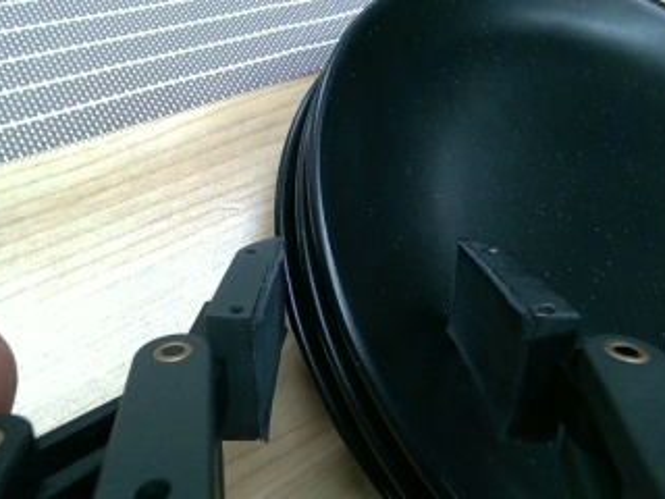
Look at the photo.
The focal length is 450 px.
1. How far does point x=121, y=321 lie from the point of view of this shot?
about 120mm
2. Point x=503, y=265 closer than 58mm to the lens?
no
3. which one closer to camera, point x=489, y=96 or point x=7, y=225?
point x=7, y=225
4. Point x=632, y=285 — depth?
about 159mm
